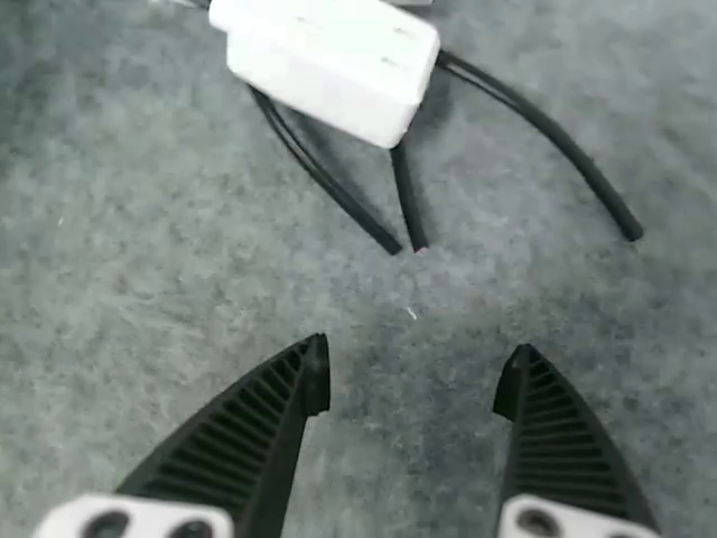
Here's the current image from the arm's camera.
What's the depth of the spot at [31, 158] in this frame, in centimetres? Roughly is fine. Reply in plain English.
Approximately 15 cm.
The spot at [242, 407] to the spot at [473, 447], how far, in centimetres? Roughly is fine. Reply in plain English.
Approximately 7 cm.
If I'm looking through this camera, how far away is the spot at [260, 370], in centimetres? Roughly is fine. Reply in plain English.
It's about 11 cm away.
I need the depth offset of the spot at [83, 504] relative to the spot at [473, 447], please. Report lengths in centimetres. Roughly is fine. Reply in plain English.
Just about -7 cm.
